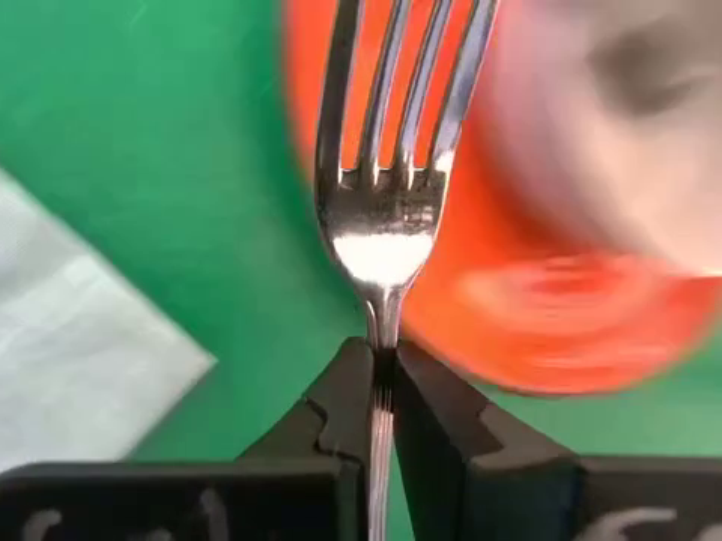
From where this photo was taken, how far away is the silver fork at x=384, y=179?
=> About 10.3 cm
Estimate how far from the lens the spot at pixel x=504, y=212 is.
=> About 20.8 cm
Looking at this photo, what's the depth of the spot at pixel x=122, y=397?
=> About 16.0 cm
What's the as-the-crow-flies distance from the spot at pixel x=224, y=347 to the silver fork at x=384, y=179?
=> About 10.6 cm
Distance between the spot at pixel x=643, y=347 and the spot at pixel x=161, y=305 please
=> About 21.2 cm
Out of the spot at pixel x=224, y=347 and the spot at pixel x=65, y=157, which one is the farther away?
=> The spot at pixel x=224, y=347
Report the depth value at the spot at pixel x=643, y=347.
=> About 23.2 cm
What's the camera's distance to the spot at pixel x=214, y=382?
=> About 17.8 cm
